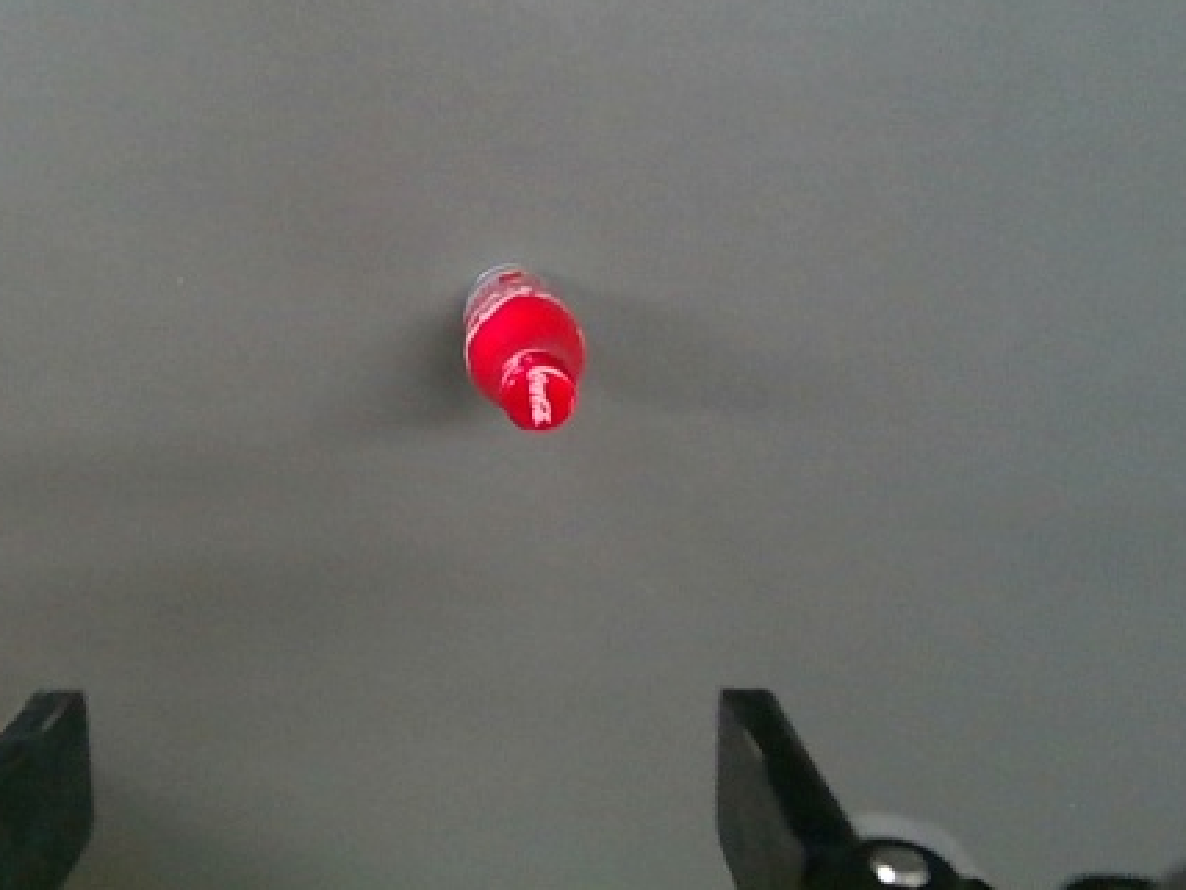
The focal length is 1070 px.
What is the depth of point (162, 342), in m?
0.574
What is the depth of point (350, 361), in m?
0.578
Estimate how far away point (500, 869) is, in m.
0.640
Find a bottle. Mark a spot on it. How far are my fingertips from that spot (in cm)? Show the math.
Where the fingertips would meet: at (392, 709), depth: about 15.5 cm
Bottle: at (522, 339), depth: about 41.5 cm
Ahead = object depth - fingertip depth = 41.5 - 15.5 = 26.0 cm
Right of the fingertips: about 3.4 cm
Down from the fingertips: about -5.4 cm
Total distance = sqrt(ahead^2 + right^2 + down^2) = sqrt(26.0^2 + 3.4^2 + (-5.4)^2) = 26.8 cm
